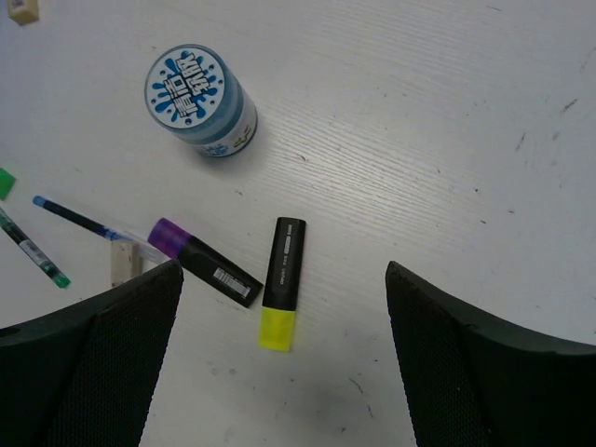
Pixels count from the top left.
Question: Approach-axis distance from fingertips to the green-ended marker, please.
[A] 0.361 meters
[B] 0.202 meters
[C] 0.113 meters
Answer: C

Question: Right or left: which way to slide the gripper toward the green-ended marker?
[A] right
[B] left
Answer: B

